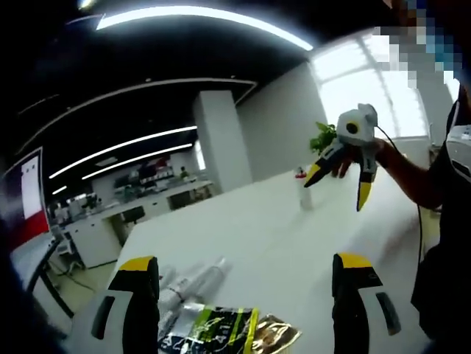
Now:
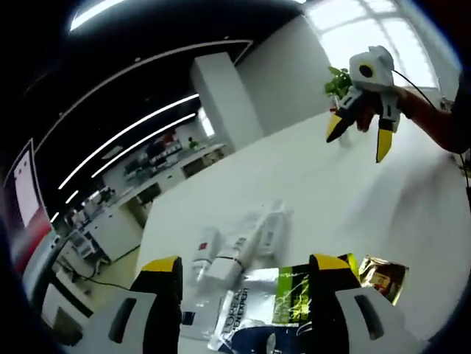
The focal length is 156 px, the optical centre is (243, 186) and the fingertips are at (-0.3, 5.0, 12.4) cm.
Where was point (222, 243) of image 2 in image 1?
[174, 279]
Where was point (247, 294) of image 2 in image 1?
[179, 316]
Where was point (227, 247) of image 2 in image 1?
[175, 282]
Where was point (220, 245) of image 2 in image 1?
[172, 279]
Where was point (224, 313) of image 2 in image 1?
[162, 325]
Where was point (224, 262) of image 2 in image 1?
[169, 292]
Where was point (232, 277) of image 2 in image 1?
[172, 303]
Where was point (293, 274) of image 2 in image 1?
[215, 310]
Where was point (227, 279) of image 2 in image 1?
[168, 304]
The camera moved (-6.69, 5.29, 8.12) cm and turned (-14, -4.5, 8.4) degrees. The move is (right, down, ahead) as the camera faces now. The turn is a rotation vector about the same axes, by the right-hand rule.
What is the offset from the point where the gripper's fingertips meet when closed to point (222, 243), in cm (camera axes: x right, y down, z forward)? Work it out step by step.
Same point in image 1: (174, 279)
Lens distortion: too large to triangulate
Estimated depth ≈ 25.8 cm
Right of the camera ≈ -3.6 cm
Down from the camera ≈ 10.0 cm
From the fingertips = (right, down, depth) − fingertips = (-3.6, 10.0, 25.8) − (-0.3, 5.0, 12.4) = (-3.3, 5.0, 13.4) cm
Between the fingers? no
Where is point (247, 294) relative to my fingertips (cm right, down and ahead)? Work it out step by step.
Same point in image 1: (179, 316)
Lens distortion: too large to triangulate
Estimated depth ≈ 15.5 cm
Right of the camera ≈ 0.6 cm
Down from the camera ≈ 13.0 cm
From the fingertips = (right, down, depth) − fingertips = (0.6, 13.0, 15.5) − (-0.3, 5.0, 12.4) = (0.9, 8.0, 3.1) cm
Between the fingers? no
